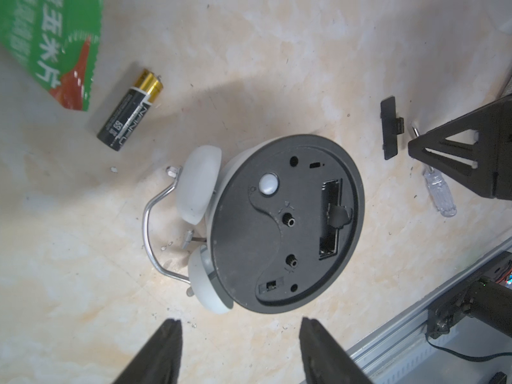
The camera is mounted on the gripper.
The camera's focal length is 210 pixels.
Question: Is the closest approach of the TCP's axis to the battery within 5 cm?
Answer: No.

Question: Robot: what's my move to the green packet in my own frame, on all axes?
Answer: Left: 7.1 cm, up: 10.6 cm, forward: 3.8 cm.

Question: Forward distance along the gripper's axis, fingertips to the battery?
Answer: ~7.6 cm.

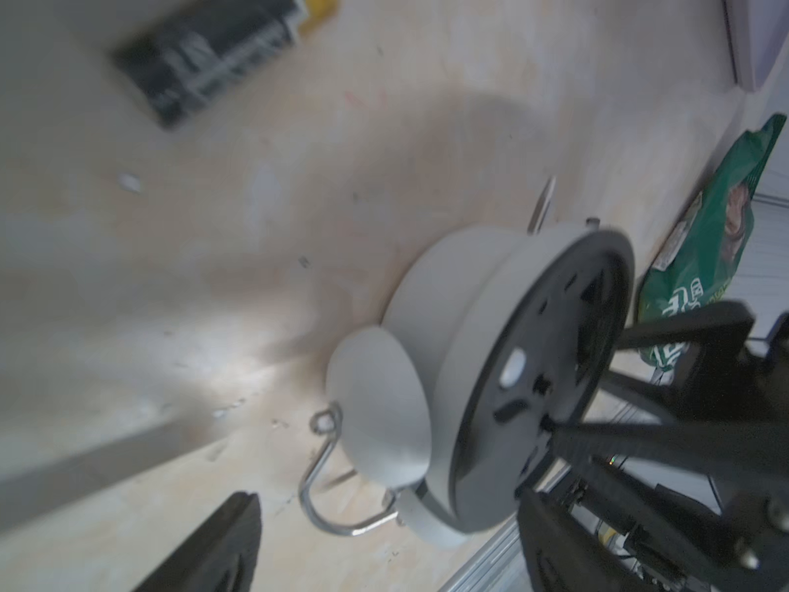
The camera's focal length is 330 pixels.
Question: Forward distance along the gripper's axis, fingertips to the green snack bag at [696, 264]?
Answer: ~24.5 cm.

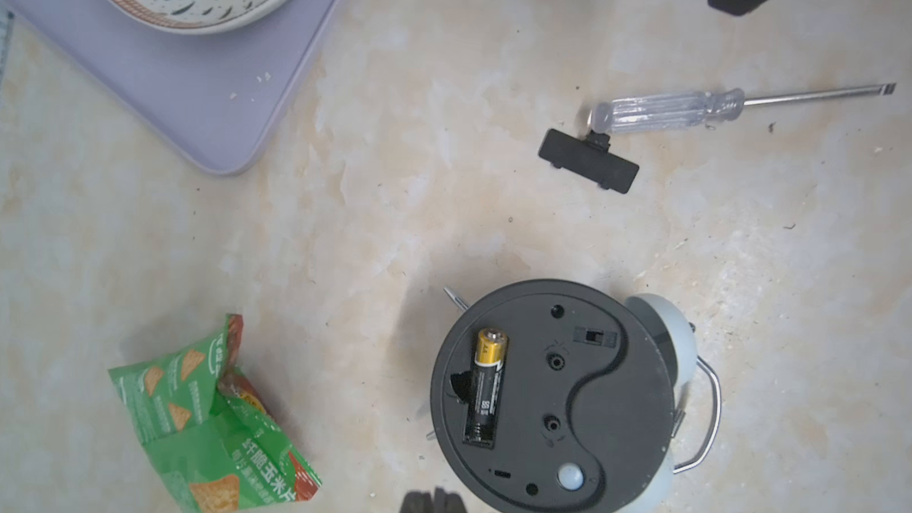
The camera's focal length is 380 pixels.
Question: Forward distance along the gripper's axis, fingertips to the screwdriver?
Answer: ~16.4 cm.

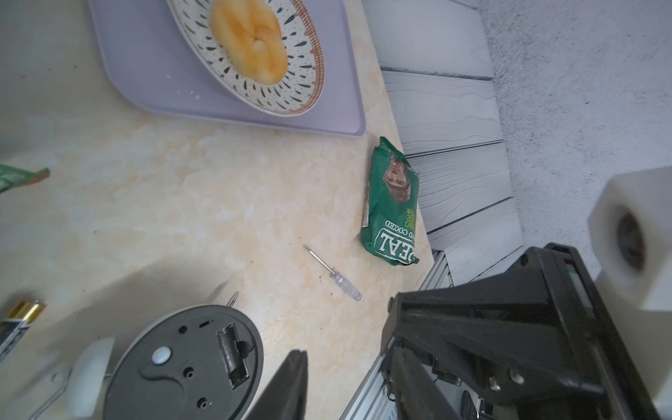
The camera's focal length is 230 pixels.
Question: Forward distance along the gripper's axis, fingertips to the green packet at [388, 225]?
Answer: ~34.5 cm.

